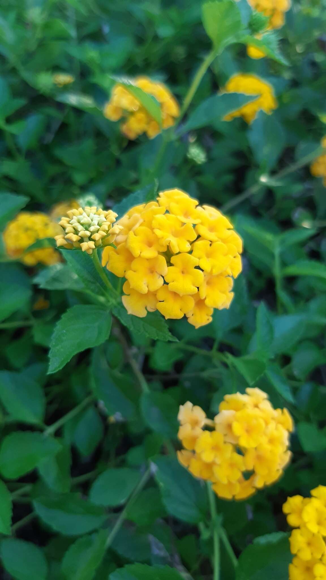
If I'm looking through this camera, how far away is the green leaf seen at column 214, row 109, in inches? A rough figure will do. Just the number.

9

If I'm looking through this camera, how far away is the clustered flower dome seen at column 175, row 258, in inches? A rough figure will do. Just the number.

7

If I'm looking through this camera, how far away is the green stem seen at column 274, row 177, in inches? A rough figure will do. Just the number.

12

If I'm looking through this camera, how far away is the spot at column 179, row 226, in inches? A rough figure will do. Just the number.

7

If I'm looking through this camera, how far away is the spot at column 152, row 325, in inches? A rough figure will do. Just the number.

7

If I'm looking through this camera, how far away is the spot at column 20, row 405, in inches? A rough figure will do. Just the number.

8

